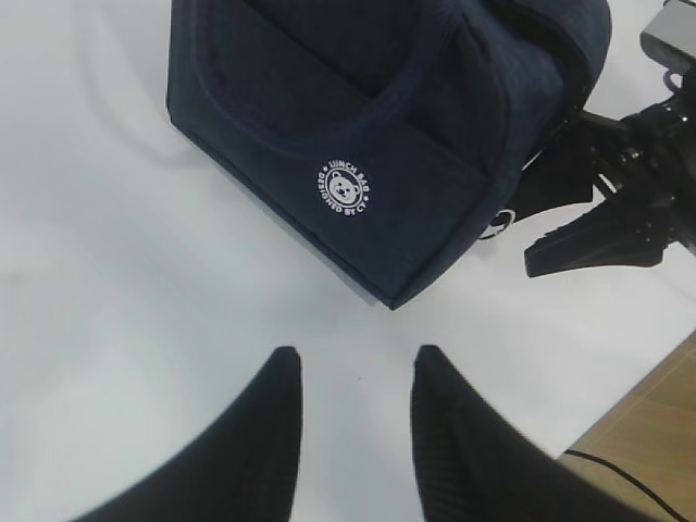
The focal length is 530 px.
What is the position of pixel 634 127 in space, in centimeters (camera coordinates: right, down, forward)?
(13.4, -5.4, 25.2)

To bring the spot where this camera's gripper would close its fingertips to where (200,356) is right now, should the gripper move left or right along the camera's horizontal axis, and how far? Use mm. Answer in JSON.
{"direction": "left", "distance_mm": 91}

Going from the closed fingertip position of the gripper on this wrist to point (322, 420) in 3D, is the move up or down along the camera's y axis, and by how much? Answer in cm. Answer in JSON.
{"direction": "down", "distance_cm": 7.1}

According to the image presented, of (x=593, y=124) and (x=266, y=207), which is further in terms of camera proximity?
(x=266, y=207)

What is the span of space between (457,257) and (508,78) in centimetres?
11.3

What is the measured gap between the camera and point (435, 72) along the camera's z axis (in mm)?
233

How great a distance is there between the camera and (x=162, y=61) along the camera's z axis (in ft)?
1.384

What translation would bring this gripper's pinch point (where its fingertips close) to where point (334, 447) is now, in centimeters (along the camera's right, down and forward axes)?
(-1.1, 8.5, 19.6)

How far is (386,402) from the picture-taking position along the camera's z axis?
1.101 feet

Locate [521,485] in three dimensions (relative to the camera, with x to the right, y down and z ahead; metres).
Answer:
(0.022, 0.031, 0.068)

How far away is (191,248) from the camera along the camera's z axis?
35.3cm

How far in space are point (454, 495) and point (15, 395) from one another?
29.0 cm

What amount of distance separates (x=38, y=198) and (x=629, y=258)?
0.345 metres

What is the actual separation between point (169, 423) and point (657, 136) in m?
0.287

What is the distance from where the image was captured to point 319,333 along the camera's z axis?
346mm

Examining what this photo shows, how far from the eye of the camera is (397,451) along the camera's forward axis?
0.324 m

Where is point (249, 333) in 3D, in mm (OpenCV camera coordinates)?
(-62, 56, 336)

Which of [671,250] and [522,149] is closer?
[522,149]

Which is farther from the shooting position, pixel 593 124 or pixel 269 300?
pixel 269 300

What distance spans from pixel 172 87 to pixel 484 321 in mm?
267

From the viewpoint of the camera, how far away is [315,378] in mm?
332

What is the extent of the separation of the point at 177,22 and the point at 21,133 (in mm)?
145

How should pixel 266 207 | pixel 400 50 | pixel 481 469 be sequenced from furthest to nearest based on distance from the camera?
pixel 266 207 → pixel 400 50 → pixel 481 469

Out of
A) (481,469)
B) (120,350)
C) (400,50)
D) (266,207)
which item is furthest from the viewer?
(266,207)

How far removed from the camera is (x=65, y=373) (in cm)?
30.2

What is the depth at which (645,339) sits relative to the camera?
403mm

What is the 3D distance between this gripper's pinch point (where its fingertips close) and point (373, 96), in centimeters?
16.9
